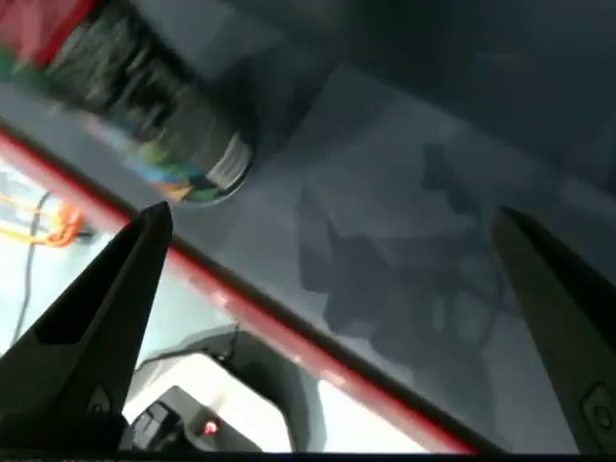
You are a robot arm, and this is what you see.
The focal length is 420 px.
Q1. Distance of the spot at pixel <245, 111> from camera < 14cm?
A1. no

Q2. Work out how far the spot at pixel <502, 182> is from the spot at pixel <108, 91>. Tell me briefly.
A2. Estimated: 20.1cm.

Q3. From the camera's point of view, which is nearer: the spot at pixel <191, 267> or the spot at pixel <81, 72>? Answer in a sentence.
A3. I'd say the spot at pixel <81, 72>.

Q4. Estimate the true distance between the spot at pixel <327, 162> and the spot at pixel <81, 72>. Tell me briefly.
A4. approx 14.5cm

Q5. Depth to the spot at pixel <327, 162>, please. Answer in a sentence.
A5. The camera is 25.4cm from the spot at pixel <327, 162>.

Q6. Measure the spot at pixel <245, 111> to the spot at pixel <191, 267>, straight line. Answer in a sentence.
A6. My estimate is 10.5cm.

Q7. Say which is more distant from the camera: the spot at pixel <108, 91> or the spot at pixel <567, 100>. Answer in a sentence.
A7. The spot at pixel <567, 100> is deeper.

